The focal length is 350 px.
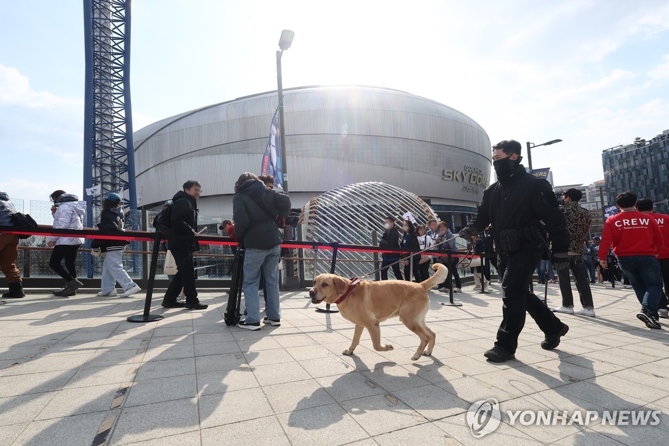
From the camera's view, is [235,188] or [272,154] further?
[272,154]

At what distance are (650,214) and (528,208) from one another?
370 centimetres

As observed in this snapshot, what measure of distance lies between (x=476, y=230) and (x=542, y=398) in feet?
6.37

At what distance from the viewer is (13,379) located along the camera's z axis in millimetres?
2584

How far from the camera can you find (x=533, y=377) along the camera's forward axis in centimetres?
280

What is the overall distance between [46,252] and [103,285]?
249 cm

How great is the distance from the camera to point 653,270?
4945 millimetres

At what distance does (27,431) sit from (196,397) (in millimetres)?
858

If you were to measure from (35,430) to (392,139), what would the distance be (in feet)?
130

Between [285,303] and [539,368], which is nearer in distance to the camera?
[539,368]

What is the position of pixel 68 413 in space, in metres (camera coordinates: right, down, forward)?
(-1.57, 1.12, 2.09)

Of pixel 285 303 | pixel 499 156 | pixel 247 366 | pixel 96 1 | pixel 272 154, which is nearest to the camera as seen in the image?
pixel 247 366

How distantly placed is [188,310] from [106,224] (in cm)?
238

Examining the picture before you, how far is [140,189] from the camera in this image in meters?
45.0

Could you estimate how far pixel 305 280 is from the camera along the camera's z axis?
9508mm

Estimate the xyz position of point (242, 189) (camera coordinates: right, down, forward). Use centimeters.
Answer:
(-117, -43, 448)

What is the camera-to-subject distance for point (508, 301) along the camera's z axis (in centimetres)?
338

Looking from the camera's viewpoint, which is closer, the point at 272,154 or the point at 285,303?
the point at 285,303

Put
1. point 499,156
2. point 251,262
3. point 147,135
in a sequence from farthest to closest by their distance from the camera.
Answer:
1. point 147,135
2. point 251,262
3. point 499,156

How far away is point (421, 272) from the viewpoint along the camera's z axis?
8898mm

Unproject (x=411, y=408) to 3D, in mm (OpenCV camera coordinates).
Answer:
(489, 1175, 2244)

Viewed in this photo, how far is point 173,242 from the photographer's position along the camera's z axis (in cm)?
529

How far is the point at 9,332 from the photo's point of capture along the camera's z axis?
3945 millimetres
